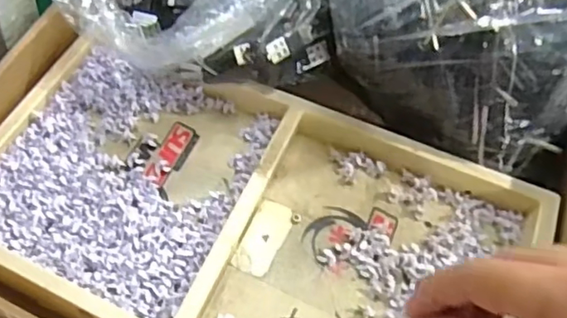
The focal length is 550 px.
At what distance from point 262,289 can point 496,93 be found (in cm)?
17.7

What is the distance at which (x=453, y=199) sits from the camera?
0.377 m

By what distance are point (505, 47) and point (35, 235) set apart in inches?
11.12

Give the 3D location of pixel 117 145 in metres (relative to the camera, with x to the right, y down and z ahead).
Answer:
(-0.111, -0.010, 0.355)

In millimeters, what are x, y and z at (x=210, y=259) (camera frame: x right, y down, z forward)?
(-41, 56, 302)

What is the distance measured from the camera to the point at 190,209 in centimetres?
33.4

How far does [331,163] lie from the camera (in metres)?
0.381

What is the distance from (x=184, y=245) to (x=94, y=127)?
4.28 inches

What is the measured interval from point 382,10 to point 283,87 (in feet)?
0.273

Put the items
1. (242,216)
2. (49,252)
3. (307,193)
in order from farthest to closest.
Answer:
(307,193) → (242,216) → (49,252)

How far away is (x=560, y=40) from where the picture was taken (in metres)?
0.357

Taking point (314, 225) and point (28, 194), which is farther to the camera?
point (314, 225)

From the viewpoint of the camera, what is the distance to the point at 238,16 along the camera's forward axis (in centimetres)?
36.3

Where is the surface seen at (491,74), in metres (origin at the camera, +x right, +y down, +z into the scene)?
(0.111, -0.045, 0.354)

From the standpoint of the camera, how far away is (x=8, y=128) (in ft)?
1.068

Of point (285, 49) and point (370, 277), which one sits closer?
point (370, 277)

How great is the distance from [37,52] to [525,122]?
0.998 ft

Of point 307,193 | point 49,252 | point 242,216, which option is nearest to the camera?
point 49,252

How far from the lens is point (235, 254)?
1.066ft

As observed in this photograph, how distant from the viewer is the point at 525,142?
1.233 ft

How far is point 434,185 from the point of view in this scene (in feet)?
1.257

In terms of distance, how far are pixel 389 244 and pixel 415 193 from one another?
4.2 cm

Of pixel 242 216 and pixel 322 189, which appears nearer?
pixel 242 216
